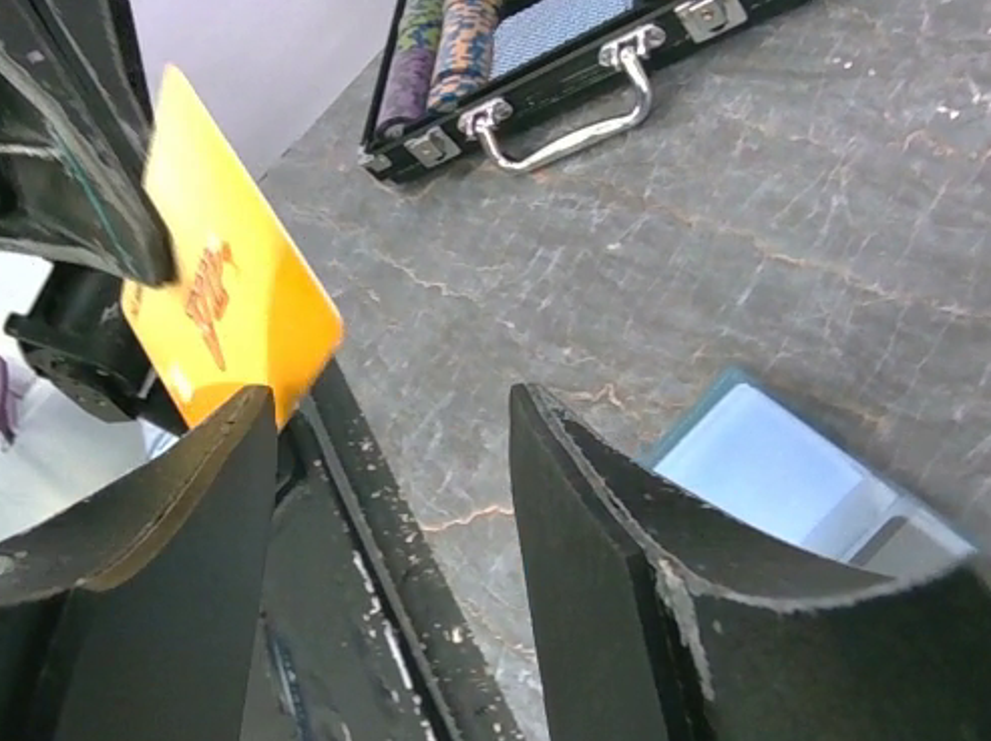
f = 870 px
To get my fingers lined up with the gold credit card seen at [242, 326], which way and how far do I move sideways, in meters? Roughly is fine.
0.03m left

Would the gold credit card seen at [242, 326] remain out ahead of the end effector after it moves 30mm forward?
no

